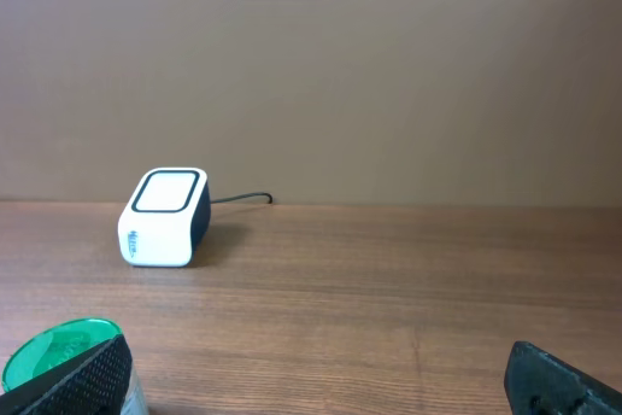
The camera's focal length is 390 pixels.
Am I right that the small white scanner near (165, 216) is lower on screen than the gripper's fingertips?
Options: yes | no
no
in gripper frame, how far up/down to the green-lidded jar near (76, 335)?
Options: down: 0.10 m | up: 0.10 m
down: 0.10 m
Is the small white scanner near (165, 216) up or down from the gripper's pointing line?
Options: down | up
down
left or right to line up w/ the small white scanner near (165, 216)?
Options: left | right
left
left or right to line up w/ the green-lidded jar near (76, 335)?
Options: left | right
left
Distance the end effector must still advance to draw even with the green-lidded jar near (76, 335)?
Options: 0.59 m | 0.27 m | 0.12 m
0.12 m
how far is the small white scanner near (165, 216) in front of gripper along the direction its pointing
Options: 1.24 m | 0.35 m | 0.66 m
0.35 m
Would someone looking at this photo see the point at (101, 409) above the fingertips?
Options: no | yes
no
